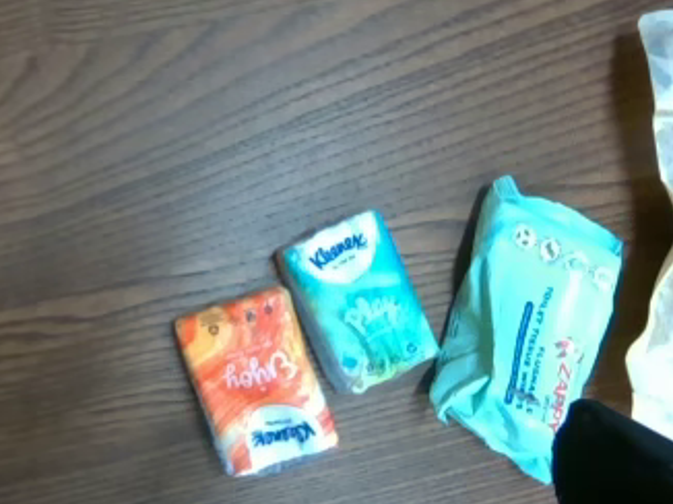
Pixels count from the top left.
How long does the orange tissue pack seen at (242, 339) measure from end to end? In meters, please.
Answer: Roughly 0.074 m
What's the span of the teal tissue pack seen at (343, 269) along its longest direction? In meters, please.
Answer: Roughly 0.072 m
Jaw opening for the teal tissue pack seen at (343, 269)? In meters, please.
Answer: Roughly 0.051 m
What is the true length of the teal wipes pack seen at (531, 310), not its size in pixels? In meters, please.
Answer: Roughly 0.118 m
The teal wipes pack seen at (531, 310): how wide? In meters, please.
Answer: Roughly 0.070 m
